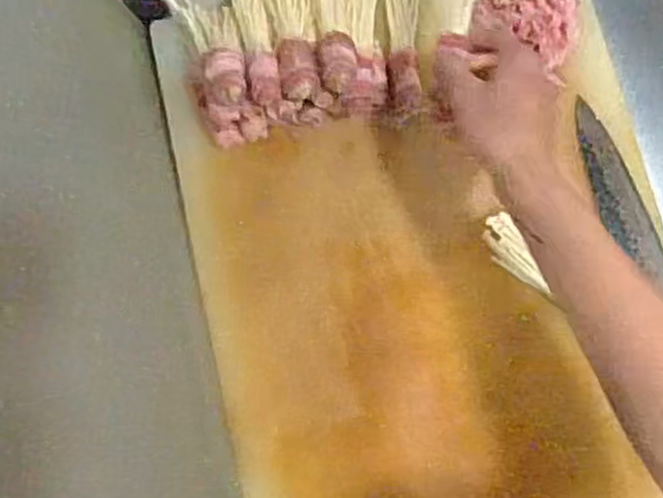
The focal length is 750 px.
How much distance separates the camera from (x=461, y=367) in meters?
0.613

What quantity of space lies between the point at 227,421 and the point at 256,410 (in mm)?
24

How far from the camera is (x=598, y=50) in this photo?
643 mm

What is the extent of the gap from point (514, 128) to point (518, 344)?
0.202 m

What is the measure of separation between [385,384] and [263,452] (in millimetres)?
112

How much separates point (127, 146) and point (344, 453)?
305mm

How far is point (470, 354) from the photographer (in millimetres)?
613

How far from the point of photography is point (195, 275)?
660 millimetres

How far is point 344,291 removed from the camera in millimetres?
644

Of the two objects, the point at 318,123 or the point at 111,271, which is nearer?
the point at 111,271

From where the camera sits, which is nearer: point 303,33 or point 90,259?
point 90,259

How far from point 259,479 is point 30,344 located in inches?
8.26

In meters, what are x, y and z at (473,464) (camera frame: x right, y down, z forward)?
(0.117, 0.177, 0.600)

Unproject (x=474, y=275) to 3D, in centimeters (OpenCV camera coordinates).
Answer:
(12.1, 2.3, 62.1)

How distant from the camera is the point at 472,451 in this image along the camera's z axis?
0.602 m

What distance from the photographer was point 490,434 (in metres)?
0.602

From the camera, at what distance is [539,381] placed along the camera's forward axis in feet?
1.968

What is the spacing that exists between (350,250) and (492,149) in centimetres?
19.7

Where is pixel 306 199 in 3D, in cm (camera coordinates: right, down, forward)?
(-1.8, -4.2, 66.2)

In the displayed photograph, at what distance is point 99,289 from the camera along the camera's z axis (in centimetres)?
57.5
